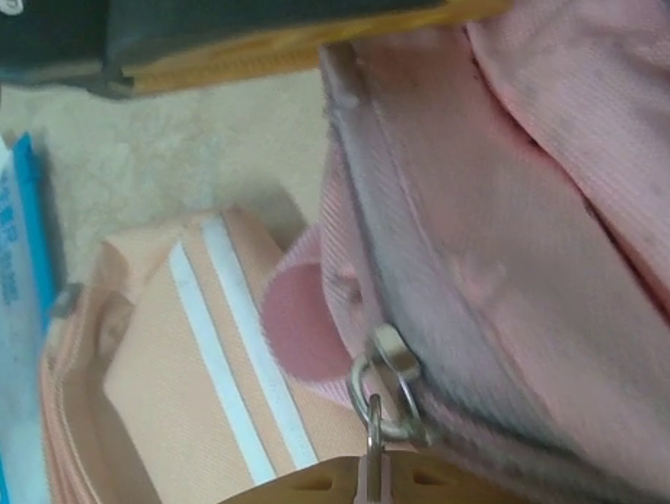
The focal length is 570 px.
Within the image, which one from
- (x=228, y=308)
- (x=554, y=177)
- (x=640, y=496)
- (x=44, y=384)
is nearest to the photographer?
(x=640, y=496)

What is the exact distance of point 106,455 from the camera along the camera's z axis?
172 mm

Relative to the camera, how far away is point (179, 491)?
16.0cm

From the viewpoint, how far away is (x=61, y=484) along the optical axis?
6.66 inches

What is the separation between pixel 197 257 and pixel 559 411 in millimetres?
110

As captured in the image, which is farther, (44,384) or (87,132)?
(87,132)

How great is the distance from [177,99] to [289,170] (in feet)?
0.194

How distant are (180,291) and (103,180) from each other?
0.084 metres

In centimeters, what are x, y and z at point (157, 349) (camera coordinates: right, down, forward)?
(-5.1, 2.8, 16.6)

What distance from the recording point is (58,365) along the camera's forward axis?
0.579ft

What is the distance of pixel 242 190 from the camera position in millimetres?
181

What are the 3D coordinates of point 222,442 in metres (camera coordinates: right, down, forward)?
(-0.029, 0.050, 0.150)

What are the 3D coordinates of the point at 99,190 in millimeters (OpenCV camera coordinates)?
(-89, -23, 222)

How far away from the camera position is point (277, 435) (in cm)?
14.0

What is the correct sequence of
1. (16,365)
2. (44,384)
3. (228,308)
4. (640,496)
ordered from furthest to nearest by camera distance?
(16,365) → (44,384) → (228,308) → (640,496)

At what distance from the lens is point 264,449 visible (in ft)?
0.465

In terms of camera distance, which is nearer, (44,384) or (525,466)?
(525,466)

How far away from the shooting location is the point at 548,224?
0.087 metres

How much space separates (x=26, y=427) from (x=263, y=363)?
0.428ft

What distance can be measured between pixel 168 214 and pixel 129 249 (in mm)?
29

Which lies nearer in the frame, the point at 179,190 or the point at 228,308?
the point at 228,308

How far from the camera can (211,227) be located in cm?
15.8

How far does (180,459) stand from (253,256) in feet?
0.200
